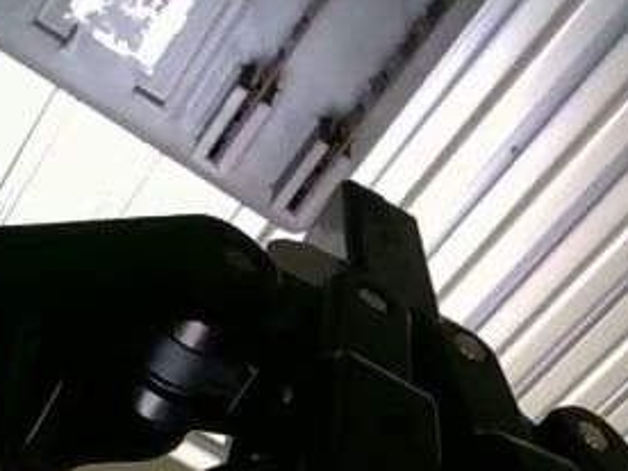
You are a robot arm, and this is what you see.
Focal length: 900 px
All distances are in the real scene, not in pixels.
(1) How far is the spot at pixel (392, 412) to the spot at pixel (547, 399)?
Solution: Approx. 33.8 cm
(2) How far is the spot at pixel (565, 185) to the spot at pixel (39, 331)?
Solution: Approx. 30.5 cm
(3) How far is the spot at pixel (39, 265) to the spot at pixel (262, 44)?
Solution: Approx. 25.3 cm
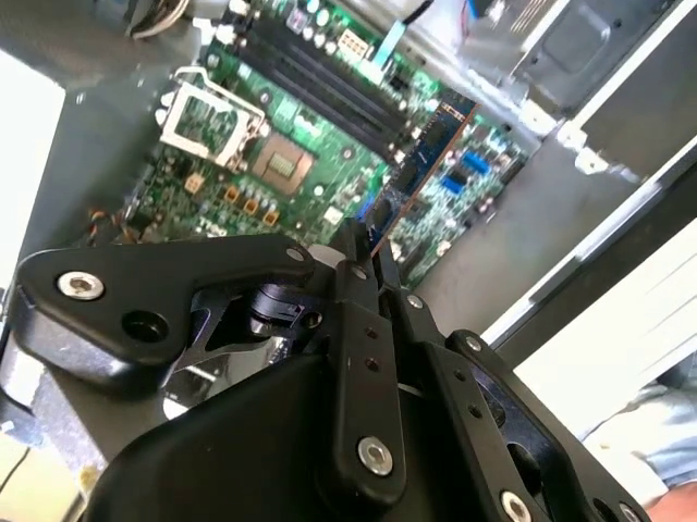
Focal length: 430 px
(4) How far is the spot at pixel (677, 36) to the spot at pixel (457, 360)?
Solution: Approx. 29.5 cm
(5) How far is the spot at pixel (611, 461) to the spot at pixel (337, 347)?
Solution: Approx. 91.0 cm
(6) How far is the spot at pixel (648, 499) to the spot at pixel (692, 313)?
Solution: Approx. 59.4 cm
